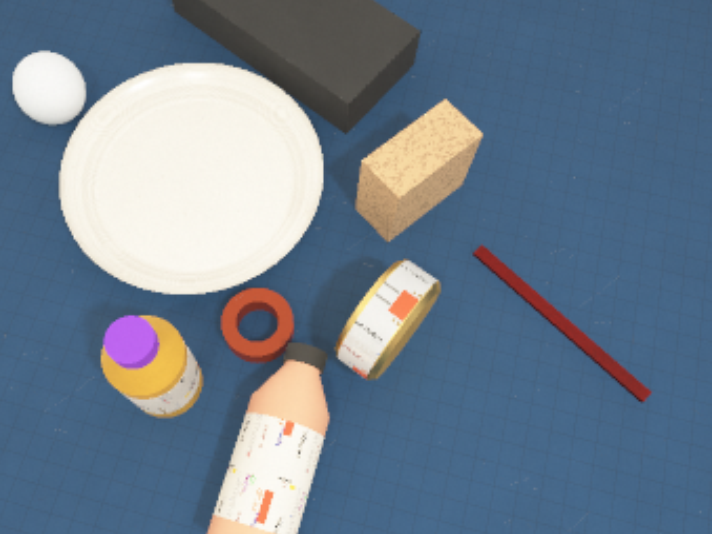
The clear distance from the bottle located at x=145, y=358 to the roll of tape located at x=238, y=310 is 2.6 centimetres.
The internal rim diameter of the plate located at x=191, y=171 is 21.0 centimetres.
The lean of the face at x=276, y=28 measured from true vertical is 90 deg.
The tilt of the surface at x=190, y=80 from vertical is 58 deg.
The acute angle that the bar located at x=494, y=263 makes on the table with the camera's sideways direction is 45 deg.
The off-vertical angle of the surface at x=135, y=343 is 90 deg.
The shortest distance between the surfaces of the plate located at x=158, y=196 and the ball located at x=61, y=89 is 0.8 centimetres.
